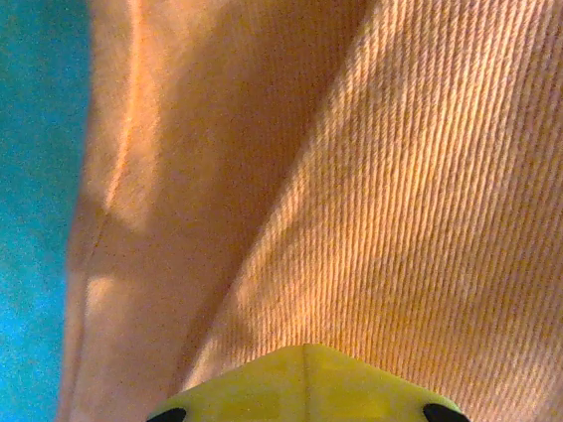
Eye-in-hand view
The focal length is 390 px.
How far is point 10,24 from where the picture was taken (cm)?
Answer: 9.6 centimeters
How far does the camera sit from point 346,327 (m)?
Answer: 0.099 meters
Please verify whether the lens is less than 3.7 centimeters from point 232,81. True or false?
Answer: false
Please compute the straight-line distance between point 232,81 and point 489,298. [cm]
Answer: 7.3 centimeters
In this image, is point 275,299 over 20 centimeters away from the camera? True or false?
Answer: false
